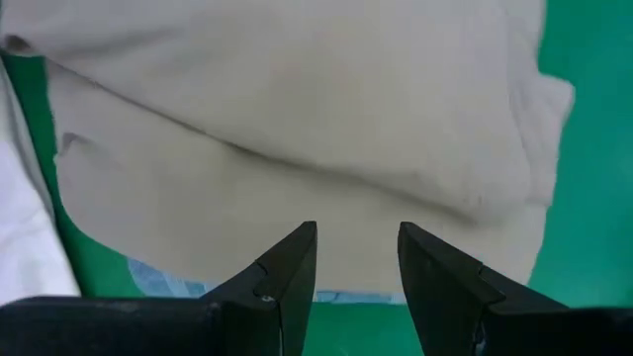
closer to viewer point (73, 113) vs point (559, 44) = Point (73, 113).
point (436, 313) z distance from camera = 0.075 meters.
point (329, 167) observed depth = 0.198 meters.
